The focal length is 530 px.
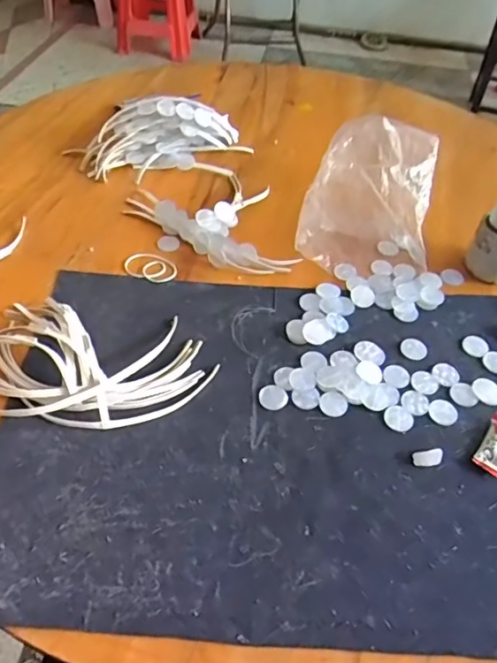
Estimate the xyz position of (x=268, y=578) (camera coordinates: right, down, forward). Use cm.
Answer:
(1.4, 17.8, 38.3)

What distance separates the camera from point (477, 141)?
2.571 feet

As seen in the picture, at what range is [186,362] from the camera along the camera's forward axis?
502mm

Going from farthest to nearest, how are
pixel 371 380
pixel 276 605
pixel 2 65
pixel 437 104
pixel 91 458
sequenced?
pixel 2 65, pixel 437 104, pixel 371 380, pixel 91 458, pixel 276 605

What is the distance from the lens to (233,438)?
1.497 feet

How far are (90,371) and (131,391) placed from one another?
39 millimetres

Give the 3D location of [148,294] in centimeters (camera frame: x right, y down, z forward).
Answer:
(-10.7, -3.9, 56.3)

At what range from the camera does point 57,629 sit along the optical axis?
0.355 metres

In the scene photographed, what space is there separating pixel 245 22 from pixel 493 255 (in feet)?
7.854

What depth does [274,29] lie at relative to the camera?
8.276ft

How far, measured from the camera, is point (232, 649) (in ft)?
1.157

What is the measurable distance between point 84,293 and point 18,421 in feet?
0.528

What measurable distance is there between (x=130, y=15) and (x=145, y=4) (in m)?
0.087

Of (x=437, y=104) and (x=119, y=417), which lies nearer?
(x=119, y=417)

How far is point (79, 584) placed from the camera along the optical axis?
37.4 cm

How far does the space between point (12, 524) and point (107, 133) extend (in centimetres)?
49.9

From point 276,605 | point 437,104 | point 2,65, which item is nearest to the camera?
point 276,605

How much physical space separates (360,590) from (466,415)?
193 millimetres

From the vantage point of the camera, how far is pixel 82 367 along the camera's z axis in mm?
463

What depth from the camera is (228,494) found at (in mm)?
424

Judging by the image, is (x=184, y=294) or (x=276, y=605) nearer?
(x=276, y=605)

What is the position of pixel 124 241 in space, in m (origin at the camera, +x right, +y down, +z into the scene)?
(-0.143, -0.104, 0.612)

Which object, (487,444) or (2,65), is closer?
(487,444)
